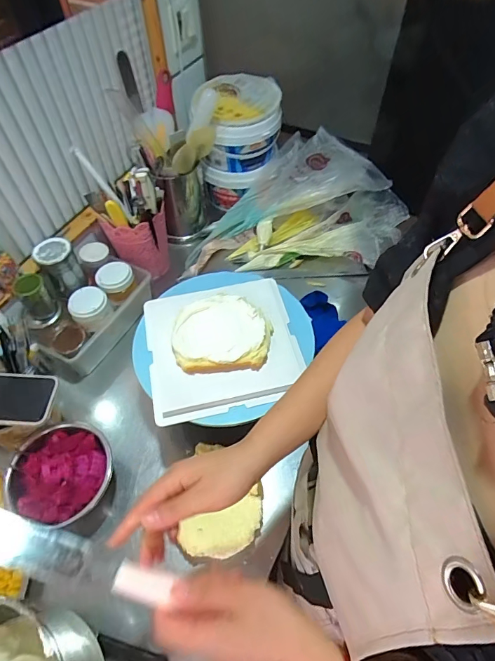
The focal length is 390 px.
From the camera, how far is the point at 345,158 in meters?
0.873

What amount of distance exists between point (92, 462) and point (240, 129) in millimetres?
731

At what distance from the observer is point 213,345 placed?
0.598 metres

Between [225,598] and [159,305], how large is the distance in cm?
47.1

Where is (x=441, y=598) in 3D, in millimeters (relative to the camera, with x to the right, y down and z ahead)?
(93, 128, 189)

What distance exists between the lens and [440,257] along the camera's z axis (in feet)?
0.891

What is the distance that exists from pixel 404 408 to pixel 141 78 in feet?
3.109

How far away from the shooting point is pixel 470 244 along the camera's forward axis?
0.257 meters

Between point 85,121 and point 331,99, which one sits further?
point 331,99

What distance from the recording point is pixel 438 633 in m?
0.190

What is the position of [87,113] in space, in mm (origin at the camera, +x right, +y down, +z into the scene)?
(-313, -425, 774)

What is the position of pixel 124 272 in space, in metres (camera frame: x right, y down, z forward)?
(-0.244, -0.115, 0.783)

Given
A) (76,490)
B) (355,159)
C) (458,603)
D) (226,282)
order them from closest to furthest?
(458,603) → (76,490) → (226,282) → (355,159)

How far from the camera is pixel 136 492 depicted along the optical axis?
0.651 m

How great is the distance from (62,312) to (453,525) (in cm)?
75.1

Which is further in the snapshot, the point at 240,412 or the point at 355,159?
the point at 355,159

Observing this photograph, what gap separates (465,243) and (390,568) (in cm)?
20.6

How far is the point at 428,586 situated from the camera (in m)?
0.197

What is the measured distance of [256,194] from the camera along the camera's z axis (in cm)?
96.3

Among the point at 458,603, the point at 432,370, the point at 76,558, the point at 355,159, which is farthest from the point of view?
the point at 355,159

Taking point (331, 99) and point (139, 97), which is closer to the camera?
point (139, 97)

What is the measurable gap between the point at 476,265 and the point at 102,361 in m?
0.701

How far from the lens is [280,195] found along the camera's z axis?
0.939m
